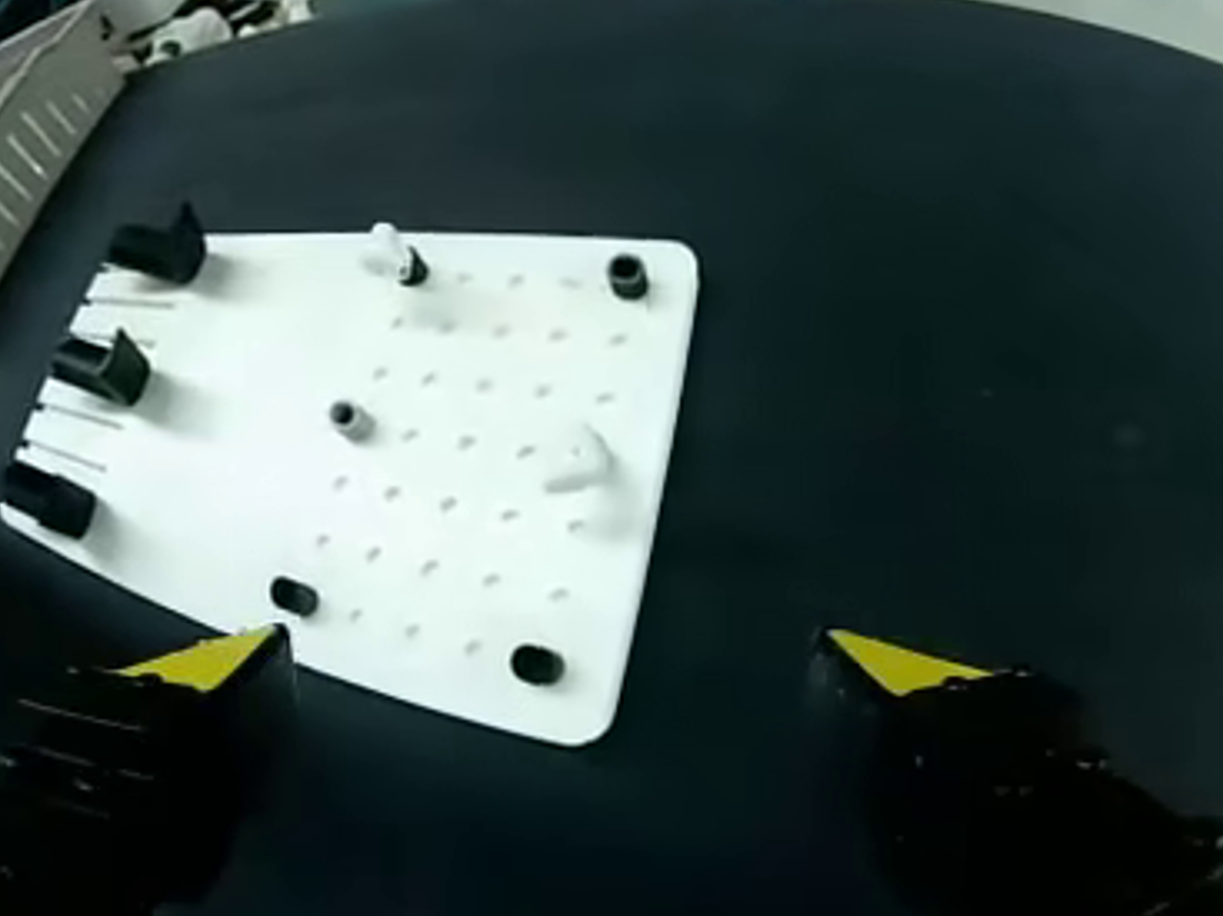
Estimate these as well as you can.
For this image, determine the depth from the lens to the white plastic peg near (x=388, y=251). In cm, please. 21.8
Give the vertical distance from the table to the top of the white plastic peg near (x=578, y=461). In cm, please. 1.8
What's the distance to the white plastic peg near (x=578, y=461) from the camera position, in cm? 20.1
